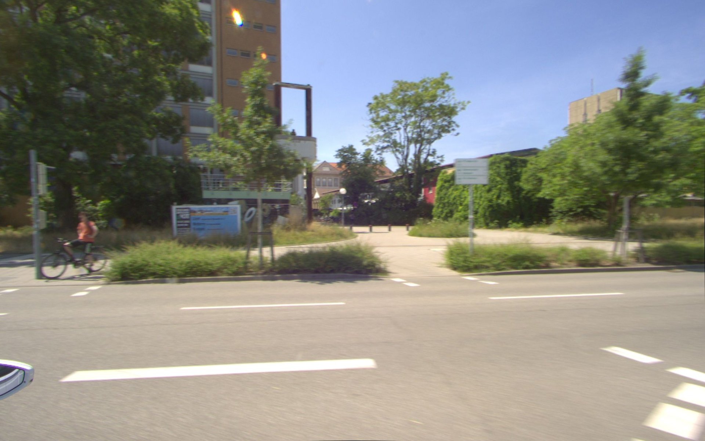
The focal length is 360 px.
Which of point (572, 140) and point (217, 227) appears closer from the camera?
point (217, 227)

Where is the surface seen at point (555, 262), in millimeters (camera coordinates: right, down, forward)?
(6712, 1123, 11964)

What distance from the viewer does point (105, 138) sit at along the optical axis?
18.4 m

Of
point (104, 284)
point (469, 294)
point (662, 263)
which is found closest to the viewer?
point (469, 294)

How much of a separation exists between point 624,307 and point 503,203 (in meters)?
23.9

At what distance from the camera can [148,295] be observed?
25.6 ft

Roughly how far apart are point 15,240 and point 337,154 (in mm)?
36861

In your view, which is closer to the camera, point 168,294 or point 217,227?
point 168,294

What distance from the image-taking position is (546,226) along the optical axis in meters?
31.3

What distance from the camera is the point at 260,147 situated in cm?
976

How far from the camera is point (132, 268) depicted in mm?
9756

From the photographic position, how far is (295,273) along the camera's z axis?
34.1ft

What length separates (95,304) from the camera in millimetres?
7072

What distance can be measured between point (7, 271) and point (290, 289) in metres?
9.67

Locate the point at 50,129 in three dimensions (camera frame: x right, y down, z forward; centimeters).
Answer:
(-1465, -455, 1743)

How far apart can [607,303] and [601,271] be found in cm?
492

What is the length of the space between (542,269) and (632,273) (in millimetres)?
2601

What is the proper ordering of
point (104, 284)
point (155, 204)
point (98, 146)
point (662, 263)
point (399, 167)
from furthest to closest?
point (399, 167)
point (155, 204)
point (98, 146)
point (662, 263)
point (104, 284)

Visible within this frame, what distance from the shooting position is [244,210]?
20374 mm

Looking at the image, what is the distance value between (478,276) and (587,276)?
9.98ft

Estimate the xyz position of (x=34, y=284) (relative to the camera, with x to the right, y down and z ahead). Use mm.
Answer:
(-8296, 1430, 9397)

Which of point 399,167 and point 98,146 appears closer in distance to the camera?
point 98,146

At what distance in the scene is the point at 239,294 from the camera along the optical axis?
26.2 ft
